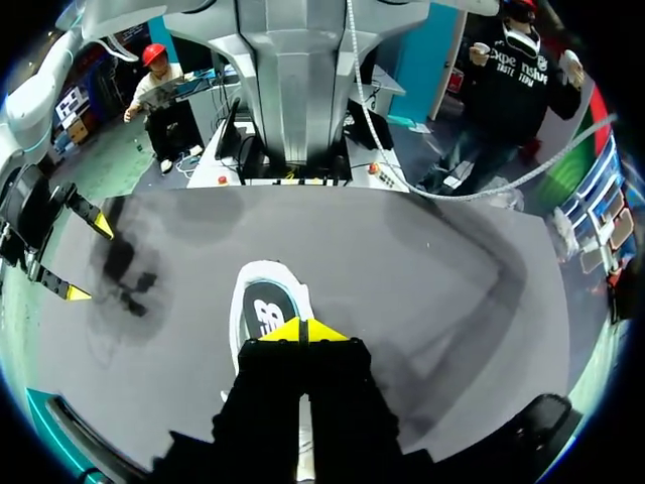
> Judging from the image, how far is the spot at 377,170 from the spot at 209,364 (cm)? Just the number.
74
> how far away is the spot at 277,238 from the camera in this shot
I need it in cm. Just the number.
34
> Give me the depth of the spot at 365,202. I need it in cm. Just the number.
39
> How far is the spot at 277,238 located from the spot at 420,156 (cm)? Just the number.
178
> How much further from the lens than the spot at 385,331 is the spot at 420,156 (cm)? Just the number.
134
> Find the distance between the spot at 209,364 and the camera. I need it in cm. Just the number.
24
> Is the spot at 377,170 more than 100 centimeters from where the picture was taken?
No.
